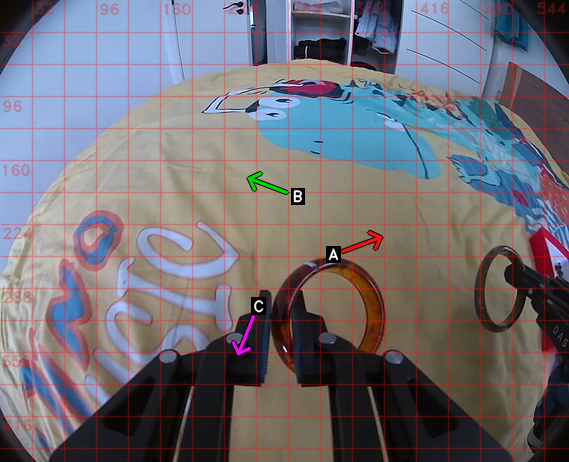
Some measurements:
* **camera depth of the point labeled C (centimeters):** 7.0
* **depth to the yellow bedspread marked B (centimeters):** 24.8
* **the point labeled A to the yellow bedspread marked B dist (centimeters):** 16.0
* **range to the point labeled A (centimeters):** 20.0
